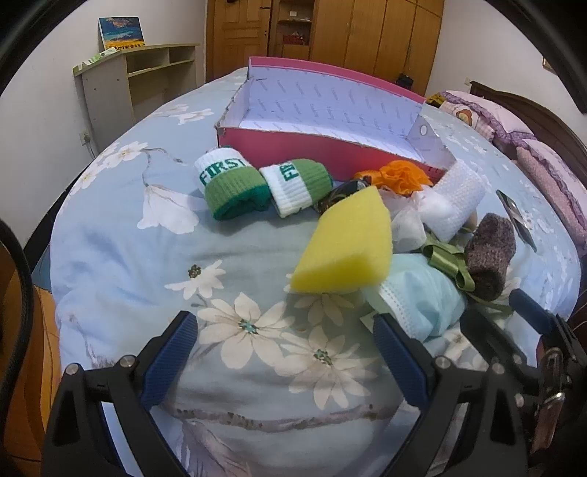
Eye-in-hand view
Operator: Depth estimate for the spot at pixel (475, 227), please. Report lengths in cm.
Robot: 18.7 centimetres.
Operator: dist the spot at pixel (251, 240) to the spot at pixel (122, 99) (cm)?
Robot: 135.3 centimetres.
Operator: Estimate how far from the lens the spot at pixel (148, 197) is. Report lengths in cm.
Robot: 17.1 centimetres.
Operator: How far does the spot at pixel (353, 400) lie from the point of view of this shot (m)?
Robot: 0.093 metres.
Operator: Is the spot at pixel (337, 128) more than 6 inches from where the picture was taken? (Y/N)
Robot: Y.
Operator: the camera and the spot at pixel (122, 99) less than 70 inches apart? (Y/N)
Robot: Y.
